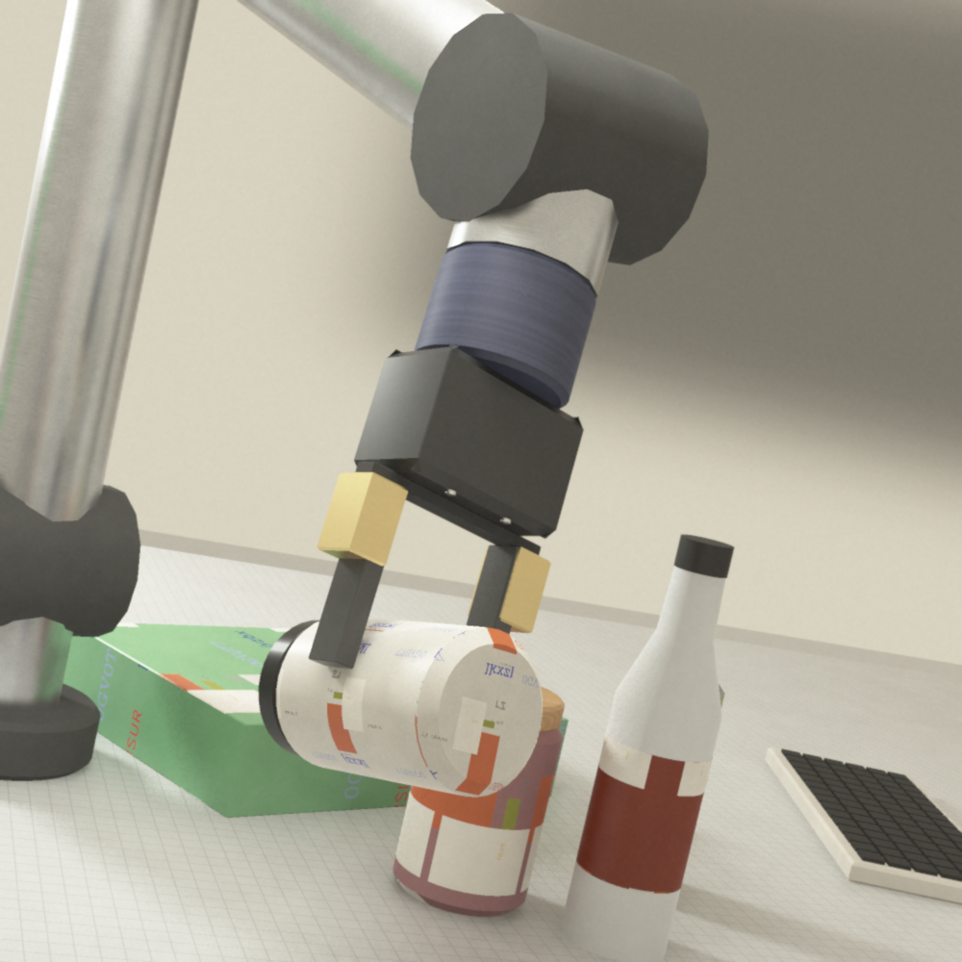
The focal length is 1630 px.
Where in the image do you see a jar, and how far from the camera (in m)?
(408, 705), 0.636 m

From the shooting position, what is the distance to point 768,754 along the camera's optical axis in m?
1.41

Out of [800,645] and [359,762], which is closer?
[359,762]

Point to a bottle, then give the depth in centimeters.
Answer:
(652, 772), 87.3 centimeters

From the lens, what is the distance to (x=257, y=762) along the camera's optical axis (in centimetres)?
97.6

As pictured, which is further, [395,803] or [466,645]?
[395,803]

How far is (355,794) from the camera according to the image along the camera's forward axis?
40.80 inches

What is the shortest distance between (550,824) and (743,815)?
0.663 ft

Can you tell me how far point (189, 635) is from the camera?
1.16 metres

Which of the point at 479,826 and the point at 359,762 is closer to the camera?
the point at 359,762

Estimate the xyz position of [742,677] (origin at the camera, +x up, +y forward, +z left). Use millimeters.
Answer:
(-217, 1796, -288)

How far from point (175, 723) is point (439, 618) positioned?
2.452 ft

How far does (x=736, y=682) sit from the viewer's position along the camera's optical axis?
5.775 ft

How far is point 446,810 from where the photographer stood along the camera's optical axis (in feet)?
2.93

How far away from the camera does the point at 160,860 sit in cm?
88.0

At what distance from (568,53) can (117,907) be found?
0.46 metres

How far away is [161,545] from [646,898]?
4450 mm

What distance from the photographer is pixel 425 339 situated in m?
0.72

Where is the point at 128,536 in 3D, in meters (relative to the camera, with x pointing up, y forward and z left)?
(-0.034, 0.985, 0.214)
